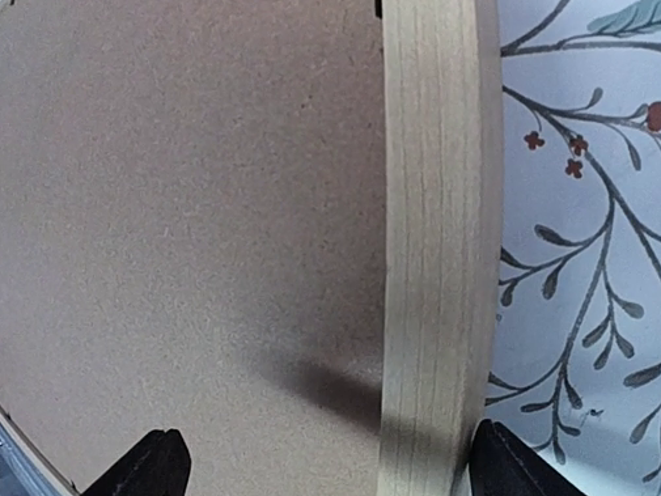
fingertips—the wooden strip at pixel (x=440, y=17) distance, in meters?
Roughly 0.096 m.
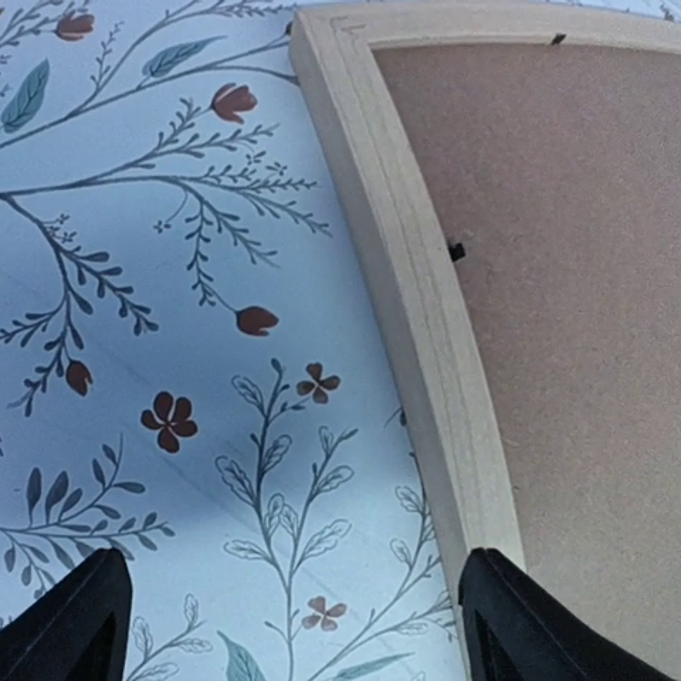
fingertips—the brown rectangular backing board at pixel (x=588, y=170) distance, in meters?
Roughly 0.156 m.
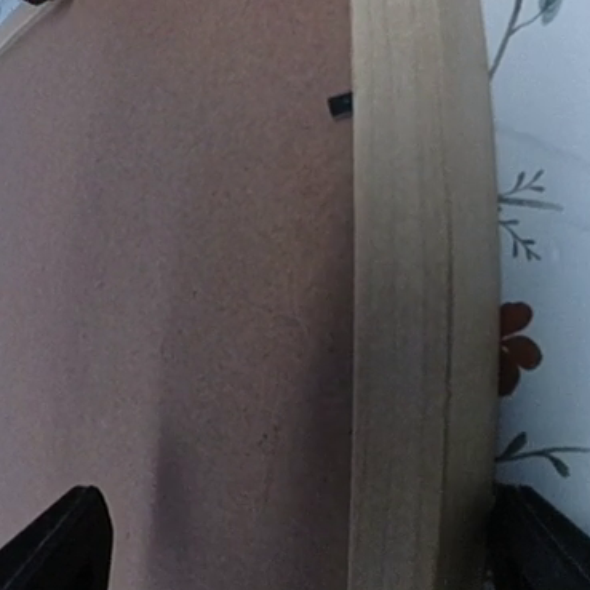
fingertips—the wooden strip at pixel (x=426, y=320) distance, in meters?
Roughly 0.044 m.
